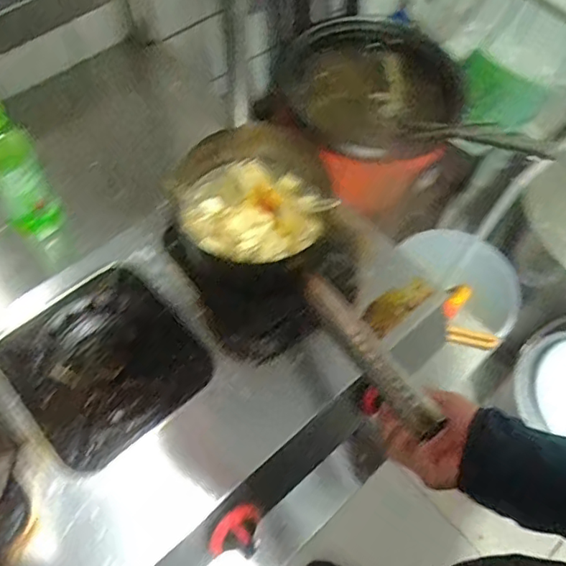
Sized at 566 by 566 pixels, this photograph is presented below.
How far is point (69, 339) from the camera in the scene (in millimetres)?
576

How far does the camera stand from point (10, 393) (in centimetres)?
54.7

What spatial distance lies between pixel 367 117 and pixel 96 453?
29.29 inches

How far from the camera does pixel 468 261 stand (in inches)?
50.17

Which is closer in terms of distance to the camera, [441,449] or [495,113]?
[441,449]

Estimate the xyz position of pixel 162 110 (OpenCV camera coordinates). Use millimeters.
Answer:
(-222, -319, 1014)

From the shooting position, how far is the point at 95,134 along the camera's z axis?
101.1 cm

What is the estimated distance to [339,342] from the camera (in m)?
0.503

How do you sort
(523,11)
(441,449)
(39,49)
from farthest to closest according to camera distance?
(523,11), (39,49), (441,449)

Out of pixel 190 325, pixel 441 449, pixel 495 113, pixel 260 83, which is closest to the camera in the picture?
pixel 441 449

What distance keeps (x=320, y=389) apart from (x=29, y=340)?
32.0 centimetres

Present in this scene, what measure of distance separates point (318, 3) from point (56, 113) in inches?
20.46

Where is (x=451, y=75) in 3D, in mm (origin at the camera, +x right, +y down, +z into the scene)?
(306, -378, 1000)

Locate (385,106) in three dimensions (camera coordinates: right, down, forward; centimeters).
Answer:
(18.0, -31.0, 96.6)

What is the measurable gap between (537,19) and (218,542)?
131.2 cm

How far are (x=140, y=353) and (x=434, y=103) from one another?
0.784m

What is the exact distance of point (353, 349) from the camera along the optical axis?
49.0 centimetres

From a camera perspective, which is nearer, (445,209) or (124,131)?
(124,131)

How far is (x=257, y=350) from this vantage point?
58.9 cm

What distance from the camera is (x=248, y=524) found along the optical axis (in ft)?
1.748

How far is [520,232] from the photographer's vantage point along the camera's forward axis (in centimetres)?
114.6

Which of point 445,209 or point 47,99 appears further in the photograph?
point 445,209

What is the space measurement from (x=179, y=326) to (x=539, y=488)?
0.381 metres
